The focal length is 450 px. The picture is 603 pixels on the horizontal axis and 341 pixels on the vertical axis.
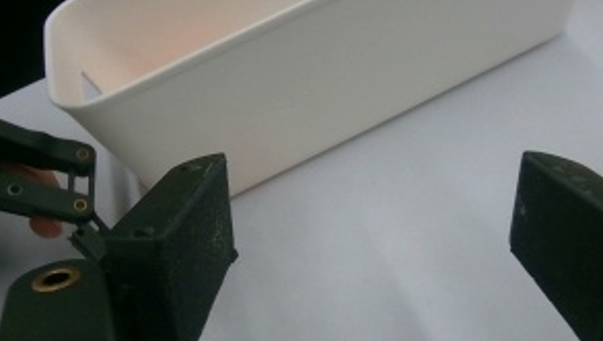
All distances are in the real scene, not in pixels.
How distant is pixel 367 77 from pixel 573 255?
0.536 feet

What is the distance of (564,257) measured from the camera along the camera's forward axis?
83mm

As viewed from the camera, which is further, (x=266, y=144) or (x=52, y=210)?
(x=266, y=144)

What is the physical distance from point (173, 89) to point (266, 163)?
7.0cm

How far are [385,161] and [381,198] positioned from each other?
0.99 inches

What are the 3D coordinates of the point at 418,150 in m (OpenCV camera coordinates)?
(0.065, -0.011, 0.245)

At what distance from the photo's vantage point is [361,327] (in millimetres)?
192

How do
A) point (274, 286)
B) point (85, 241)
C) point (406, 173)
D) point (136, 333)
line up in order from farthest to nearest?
point (406, 173) > point (274, 286) > point (85, 241) > point (136, 333)

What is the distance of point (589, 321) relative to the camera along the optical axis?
0.075 m

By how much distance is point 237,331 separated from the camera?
0.681 ft

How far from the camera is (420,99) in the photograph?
0.843ft

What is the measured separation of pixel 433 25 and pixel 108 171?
0.215 meters

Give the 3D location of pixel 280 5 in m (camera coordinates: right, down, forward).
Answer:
(-0.012, -0.103, 0.286)

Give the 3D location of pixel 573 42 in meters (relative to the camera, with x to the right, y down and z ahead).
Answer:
(0.168, -0.080, 0.265)

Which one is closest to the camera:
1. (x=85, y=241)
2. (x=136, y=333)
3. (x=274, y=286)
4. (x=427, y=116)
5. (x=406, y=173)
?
(x=136, y=333)

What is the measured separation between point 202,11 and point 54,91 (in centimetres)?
11.0

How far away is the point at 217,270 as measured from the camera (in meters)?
0.097

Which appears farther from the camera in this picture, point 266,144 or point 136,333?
point 266,144

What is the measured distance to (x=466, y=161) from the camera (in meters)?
0.232

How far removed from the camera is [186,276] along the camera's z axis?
0.081 m

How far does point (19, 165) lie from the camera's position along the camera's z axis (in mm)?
199

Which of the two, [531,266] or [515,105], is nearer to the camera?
[531,266]

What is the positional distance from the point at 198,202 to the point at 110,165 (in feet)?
0.769
